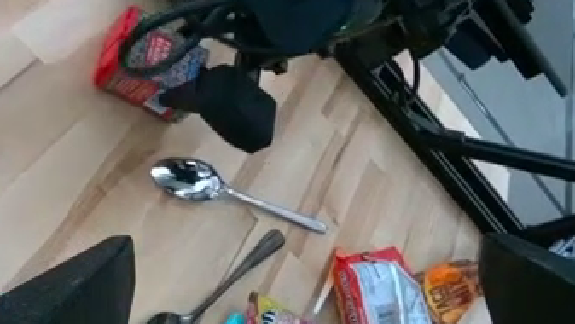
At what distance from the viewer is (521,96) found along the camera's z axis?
11.210ft

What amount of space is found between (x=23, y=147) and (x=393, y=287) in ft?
1.18

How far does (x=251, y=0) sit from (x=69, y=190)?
20.0cm

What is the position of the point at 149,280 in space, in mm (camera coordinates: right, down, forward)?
(-106, 91, 417)

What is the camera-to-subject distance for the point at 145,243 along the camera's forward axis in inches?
16.84

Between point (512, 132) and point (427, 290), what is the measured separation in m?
2.74

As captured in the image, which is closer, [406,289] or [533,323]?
[533,323]

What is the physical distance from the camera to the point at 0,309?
7.2 centimetres

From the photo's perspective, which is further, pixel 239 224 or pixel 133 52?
pixel 239 224

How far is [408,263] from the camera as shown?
0.66 m

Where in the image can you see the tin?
[142,57]

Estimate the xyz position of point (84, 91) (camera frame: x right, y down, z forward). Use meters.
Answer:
(-0.165, -0.057, 0.439)

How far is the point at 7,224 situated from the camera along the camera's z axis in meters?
0.36

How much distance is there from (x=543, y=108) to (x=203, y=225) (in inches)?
141.44

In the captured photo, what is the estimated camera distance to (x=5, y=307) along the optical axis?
0.239ft

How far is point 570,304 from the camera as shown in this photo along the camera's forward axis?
0.08 m

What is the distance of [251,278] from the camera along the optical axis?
0.49 m

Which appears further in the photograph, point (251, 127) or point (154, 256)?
point (154, 256)
